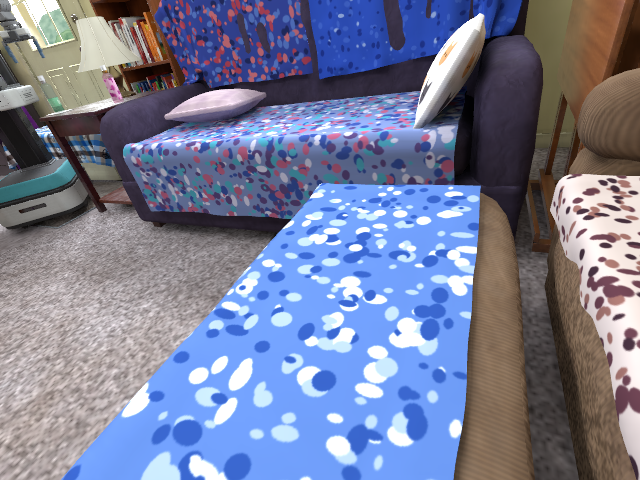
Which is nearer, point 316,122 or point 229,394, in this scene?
point 229,394

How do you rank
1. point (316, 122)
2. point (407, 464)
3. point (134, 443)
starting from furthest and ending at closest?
point (316, 122), point (134, 443), point (407, 464)

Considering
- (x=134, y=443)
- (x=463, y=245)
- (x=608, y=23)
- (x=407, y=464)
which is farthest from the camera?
(x=608, y=23)

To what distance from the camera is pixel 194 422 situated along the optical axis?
0.404 metres

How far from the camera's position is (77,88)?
2.852m

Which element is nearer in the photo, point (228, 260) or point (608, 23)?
point (608, 23)

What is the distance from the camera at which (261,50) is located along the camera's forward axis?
64.28 inches

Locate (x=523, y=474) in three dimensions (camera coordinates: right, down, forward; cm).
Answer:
(19.7, 22.7, 32.2)

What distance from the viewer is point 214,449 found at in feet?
1.222

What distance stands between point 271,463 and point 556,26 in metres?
1.986

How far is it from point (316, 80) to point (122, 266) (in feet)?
4.090

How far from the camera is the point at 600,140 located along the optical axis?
1.915 ft

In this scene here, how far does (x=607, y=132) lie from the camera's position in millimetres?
570

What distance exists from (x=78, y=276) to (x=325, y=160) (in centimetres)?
122.7

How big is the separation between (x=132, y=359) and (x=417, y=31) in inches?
62.00

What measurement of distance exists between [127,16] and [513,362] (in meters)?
2.890

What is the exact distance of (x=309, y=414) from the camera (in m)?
0.388

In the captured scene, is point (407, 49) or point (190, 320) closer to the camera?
point (190, 320)

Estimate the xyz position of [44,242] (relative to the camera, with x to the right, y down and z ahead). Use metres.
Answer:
(-1.522, 0.014, 1.837)

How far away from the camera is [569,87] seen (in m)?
1.045

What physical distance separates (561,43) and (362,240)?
1593 mm

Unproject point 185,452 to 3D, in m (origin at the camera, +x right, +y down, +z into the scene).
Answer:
(-0.152, 0.240, 0.375)

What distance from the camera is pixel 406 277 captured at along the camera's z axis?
0.556 m
